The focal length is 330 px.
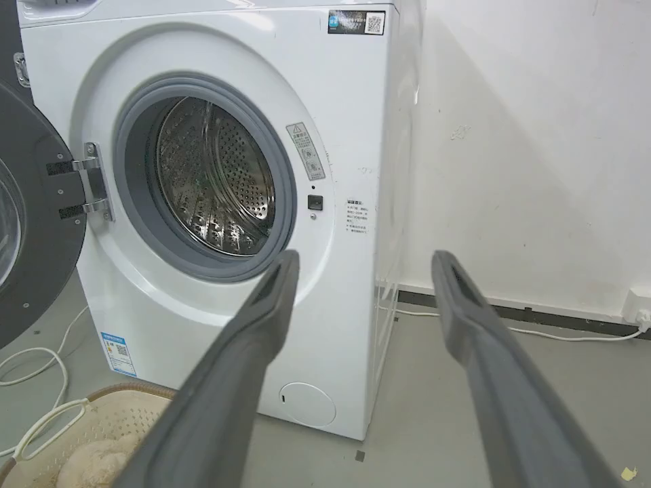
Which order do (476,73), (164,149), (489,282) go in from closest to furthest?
(164,149)
(476,73)
(489,282)

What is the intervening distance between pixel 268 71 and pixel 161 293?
45.8 cm

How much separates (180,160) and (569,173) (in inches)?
36.30

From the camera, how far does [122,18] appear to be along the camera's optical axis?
0.466m

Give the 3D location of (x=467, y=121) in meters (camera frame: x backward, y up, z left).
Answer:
(-0.822, 0.317, -0.366)

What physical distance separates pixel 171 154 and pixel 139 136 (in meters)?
0.104

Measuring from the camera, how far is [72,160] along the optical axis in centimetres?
57.7

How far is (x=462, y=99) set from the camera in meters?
0.807

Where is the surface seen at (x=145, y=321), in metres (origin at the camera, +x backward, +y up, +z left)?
(-0.692, -0.154, 0.356)

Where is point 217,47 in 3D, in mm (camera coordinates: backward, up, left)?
(-451, 263, 144)

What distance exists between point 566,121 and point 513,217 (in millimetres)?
267

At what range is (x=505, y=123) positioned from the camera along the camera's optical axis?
0.794m

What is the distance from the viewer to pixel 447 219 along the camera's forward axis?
0.931m

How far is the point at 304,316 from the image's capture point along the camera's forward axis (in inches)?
21.64

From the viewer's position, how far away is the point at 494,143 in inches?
32.25

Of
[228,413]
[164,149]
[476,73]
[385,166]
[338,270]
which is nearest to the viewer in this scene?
[228,413]

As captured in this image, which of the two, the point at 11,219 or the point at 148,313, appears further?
the point at 148,313

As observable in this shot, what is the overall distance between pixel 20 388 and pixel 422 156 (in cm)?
113.6

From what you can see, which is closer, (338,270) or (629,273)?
(338,270)

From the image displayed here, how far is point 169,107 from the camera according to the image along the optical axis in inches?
22.76

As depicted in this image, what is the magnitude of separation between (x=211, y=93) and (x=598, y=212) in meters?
0.933

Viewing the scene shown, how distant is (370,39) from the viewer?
370 millimetres

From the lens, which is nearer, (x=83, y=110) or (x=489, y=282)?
(x=83, y=110)
